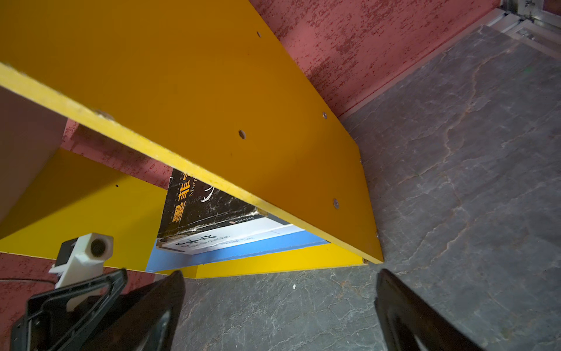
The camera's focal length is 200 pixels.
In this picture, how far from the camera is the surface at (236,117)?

0.134 metres

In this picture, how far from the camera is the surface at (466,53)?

0.324 metres

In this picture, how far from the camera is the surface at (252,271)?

0.431 metres

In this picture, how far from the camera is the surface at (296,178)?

0.168 metres

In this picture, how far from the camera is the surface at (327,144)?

0.254 metres

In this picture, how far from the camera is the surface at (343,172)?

0.270 metres

